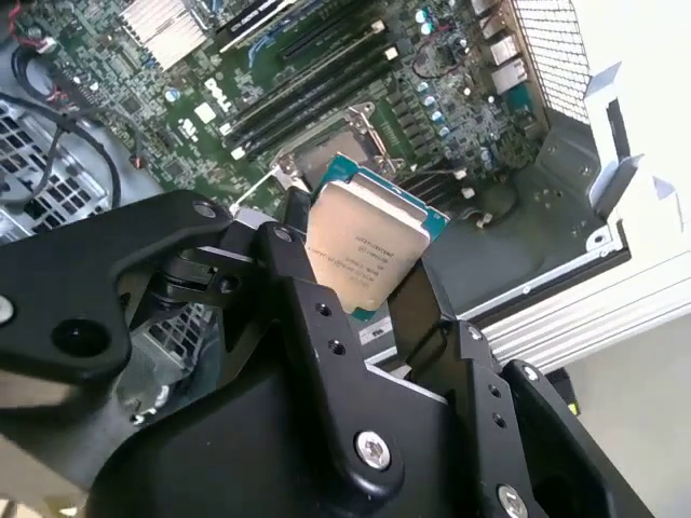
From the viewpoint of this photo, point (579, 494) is nine centimetres away.
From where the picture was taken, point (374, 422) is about seven centimetres away.
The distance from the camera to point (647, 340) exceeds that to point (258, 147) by fifty-one centimetres.
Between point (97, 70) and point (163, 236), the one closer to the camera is point (163, 236).
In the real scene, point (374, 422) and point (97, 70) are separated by thirty-seven centimetres, point to point.
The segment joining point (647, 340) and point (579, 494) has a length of ninety-seven centimetres.
